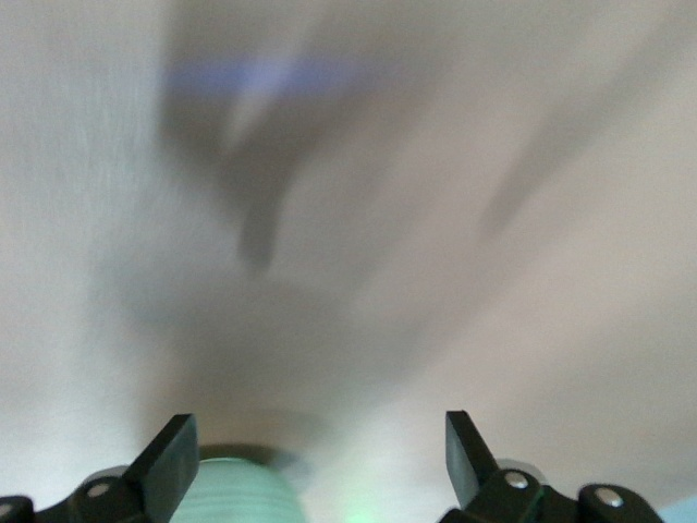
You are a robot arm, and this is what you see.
What's the depth of point (394, 16) in this frame?
1) 118.7 cm
2) 12.0 cm
3) 55.4 cm
4) 25.8 cm

2

Is point (214, 353) nearer to the camera than point (28, 298), or the other way round?
1) point (28, 298)
2) point (214, 353)

1

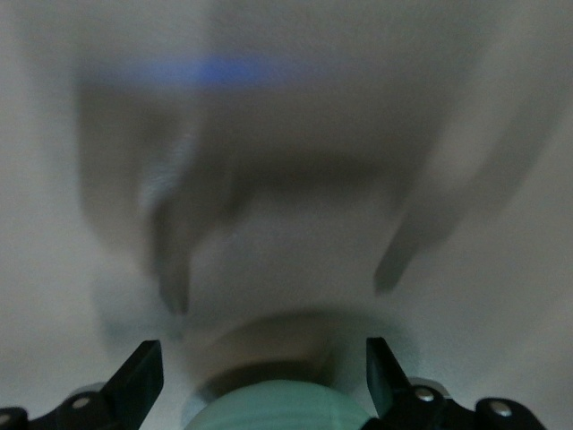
What's the depth of point (339, 95) in this frame?
1) 5.6 cm
2) 11.0 cm

2

Is point (308, 60) nearer to the camera than point (373, 226), or the other way round?
1) point (308, 60)
2) point (373, 226)

1

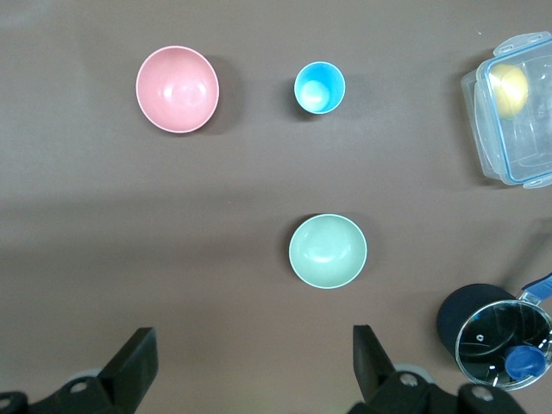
What's the depth of point (523, 33) in this frame?
1) 79.4 cm
2) 55.1 cm

2

Is point (210, 14) nearer to the camera than point (271, 362), or the other way round?
1) point (271, 362)
2) point (210, 14)

2

